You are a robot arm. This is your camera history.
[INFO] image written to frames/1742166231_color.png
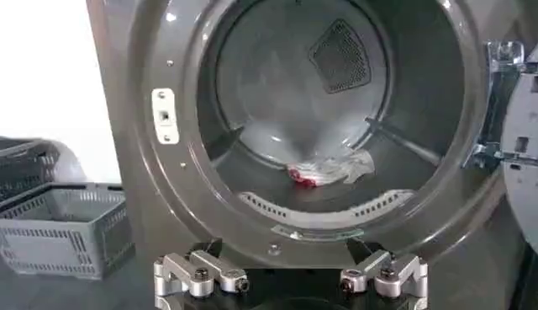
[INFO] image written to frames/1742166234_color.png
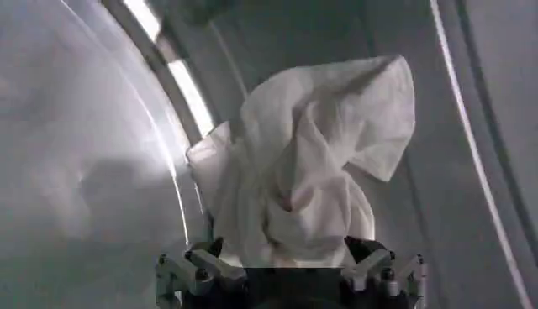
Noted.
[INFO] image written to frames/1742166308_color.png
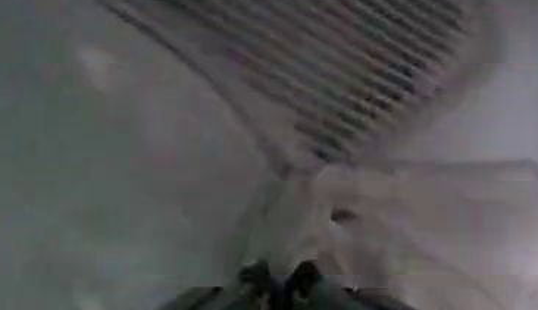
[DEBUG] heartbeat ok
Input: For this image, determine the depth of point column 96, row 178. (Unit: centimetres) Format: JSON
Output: {"result_cm": 22.9}
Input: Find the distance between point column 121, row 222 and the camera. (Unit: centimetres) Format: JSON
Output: {"result_cm": 23.5}
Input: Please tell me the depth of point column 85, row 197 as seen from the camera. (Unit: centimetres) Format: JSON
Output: {"result_cm": 23.1}
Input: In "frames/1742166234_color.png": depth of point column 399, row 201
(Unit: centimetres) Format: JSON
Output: {"result_cm": 29.1}
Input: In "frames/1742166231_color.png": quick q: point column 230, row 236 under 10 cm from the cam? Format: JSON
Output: {"result": false}
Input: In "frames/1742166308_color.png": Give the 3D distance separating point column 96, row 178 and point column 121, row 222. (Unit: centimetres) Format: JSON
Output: {"result_cm": 2.5}
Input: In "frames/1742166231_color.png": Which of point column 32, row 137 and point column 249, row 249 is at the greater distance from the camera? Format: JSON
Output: {"result": "point column 32, row 137"}
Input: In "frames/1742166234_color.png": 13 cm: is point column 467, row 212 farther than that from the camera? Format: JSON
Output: {"result": true}
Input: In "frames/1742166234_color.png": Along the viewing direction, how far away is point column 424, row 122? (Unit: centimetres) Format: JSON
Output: {"result_cm": 29.3}
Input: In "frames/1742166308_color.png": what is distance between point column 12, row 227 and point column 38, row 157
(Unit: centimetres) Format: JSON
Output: {"result_cm": 3.7}
